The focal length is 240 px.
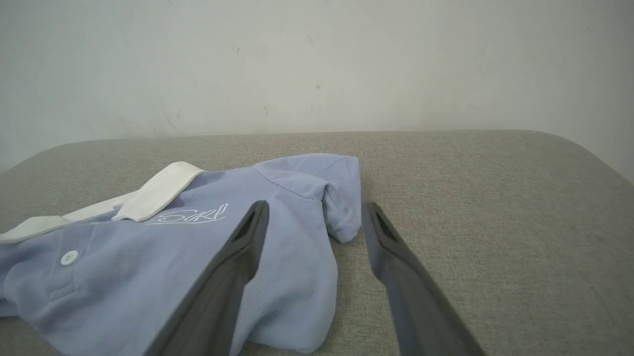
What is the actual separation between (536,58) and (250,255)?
0.58 meters

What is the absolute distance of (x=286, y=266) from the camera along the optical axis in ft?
0.56

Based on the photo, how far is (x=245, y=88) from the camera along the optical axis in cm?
52.9

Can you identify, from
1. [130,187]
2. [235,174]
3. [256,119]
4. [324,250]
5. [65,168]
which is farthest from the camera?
[256,119]

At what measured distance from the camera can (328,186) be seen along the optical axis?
0.699 ft

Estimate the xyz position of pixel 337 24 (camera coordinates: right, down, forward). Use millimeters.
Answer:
(41, -269, 426)

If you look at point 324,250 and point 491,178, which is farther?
point 491,178

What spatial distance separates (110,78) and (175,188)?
0.52 meters

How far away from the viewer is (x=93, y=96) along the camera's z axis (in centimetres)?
59.7

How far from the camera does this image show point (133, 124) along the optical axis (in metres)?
0.64

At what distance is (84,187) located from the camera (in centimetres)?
33.5

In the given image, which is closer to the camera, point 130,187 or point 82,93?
point 130,187

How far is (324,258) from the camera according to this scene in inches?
7.14

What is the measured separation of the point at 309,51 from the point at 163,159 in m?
0.32

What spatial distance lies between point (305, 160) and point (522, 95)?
1.549 ft

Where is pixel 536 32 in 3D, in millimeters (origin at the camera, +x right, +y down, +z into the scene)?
(375, -245, 390)

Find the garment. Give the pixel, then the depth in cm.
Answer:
(149, 257), 17.9 cm

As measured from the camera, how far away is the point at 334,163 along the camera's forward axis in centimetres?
26.6
